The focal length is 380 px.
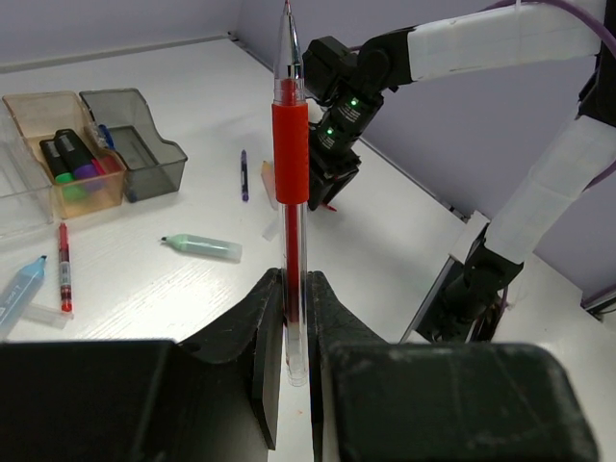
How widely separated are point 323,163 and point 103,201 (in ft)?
0.96

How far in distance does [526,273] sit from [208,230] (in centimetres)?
61.6

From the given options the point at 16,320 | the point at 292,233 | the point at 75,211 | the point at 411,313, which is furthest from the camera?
the point at 411,313

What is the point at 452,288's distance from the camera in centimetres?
58.1

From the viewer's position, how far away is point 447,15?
67.6 cm

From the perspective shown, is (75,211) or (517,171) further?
(517,171)

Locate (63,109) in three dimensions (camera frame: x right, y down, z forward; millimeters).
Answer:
(-332, -170, 499)

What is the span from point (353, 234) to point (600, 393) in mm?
482

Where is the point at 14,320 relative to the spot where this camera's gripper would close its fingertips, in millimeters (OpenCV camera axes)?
(-281, 65, 212)

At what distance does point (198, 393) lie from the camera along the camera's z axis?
44mm

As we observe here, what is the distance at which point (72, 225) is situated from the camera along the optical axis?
448 mm

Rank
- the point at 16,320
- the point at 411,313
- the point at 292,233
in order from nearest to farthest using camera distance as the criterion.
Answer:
the point at 292,233 → the point at 16,320 → the point at 411,313

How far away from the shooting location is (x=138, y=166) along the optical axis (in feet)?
1.77

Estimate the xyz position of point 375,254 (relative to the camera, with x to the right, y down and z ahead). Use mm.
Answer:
(106, 29, 616)

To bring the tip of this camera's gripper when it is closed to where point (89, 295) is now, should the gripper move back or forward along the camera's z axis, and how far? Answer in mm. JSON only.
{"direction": "forward", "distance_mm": 256}

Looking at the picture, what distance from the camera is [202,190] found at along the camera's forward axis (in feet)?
1.84

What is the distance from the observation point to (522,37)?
37.1cm

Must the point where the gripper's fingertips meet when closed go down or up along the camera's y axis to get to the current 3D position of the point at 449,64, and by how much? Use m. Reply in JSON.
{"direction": "up", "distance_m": 0.205}

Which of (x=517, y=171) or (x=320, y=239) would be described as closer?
(x=320, y=239)

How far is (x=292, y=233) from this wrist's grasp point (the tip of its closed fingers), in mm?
35

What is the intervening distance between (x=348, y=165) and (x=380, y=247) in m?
0.15

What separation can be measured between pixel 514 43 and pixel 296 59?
0.38m

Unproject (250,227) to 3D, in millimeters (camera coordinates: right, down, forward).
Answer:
(-88, -13, 551)

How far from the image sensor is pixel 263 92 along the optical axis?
79.2cm

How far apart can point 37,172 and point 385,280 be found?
479 mm

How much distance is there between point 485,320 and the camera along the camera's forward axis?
0.62 metres
